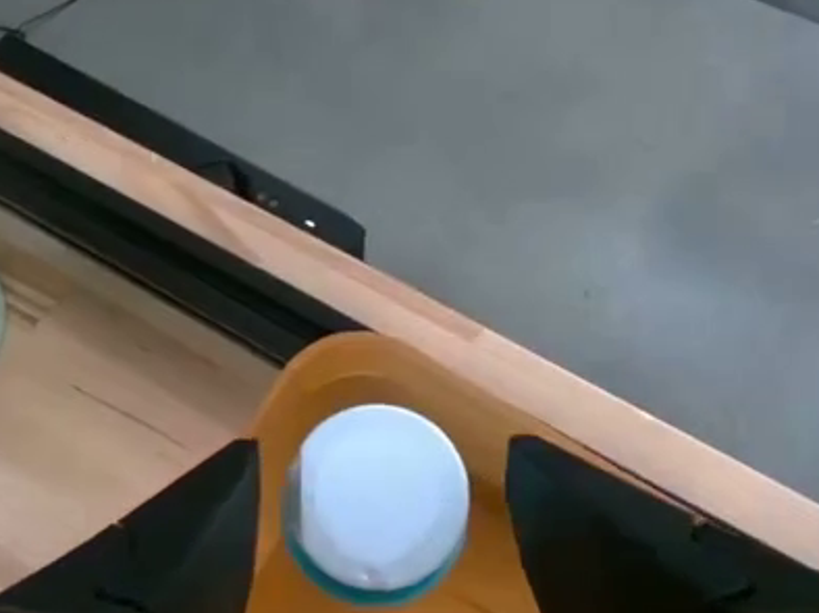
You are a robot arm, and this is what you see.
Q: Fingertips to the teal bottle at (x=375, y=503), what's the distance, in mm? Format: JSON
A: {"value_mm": 15}
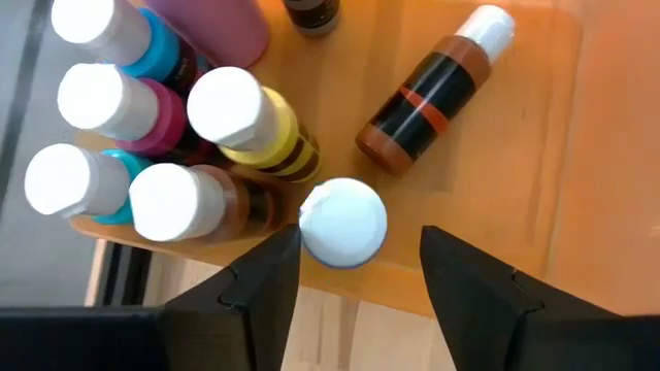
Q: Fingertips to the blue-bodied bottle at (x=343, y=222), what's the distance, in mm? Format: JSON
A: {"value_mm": 14}
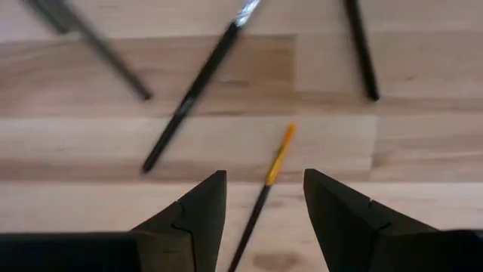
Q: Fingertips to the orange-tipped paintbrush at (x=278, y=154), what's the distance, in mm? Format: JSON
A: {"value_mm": 41}
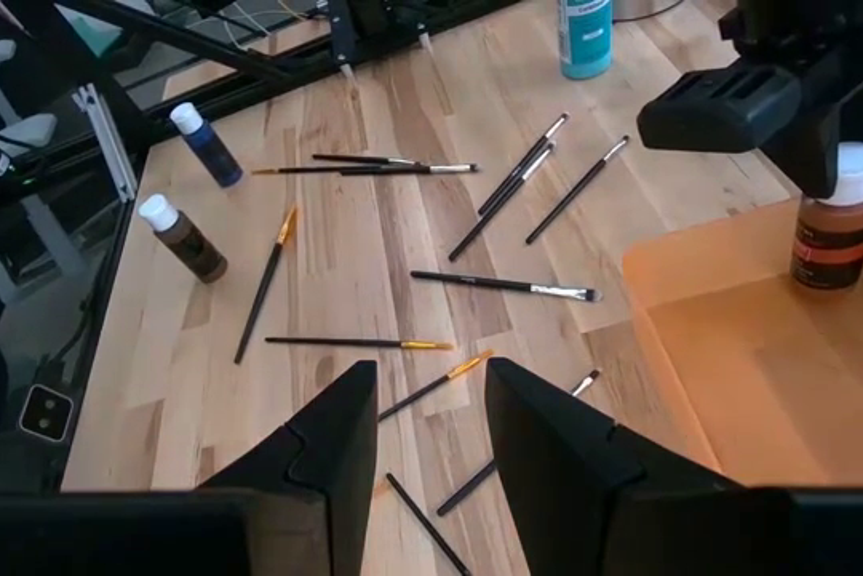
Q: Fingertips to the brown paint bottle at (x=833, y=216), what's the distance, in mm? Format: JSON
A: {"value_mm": 293}
